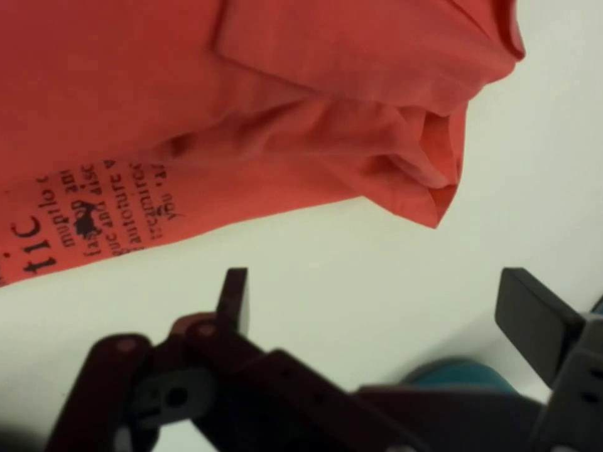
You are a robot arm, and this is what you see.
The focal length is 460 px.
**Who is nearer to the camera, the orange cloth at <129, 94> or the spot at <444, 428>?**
spot at <444, 428>

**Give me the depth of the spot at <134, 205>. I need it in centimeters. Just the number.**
18.2

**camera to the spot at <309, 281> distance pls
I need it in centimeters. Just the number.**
25.3

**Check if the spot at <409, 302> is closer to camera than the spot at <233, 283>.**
no

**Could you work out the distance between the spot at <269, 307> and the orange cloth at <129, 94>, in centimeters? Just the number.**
13.8

